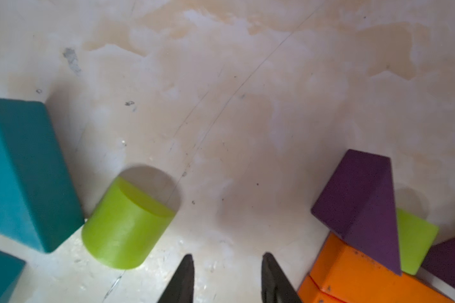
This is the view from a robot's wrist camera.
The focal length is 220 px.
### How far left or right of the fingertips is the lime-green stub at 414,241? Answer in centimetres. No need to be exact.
right by 11

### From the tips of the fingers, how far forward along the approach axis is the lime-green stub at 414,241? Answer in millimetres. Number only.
26

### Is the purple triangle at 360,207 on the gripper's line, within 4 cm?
no

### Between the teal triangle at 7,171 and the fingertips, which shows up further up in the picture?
the teal triangle at 7,171

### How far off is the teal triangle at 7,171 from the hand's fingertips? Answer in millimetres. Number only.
91

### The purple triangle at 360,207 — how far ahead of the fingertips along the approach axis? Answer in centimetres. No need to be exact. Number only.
2

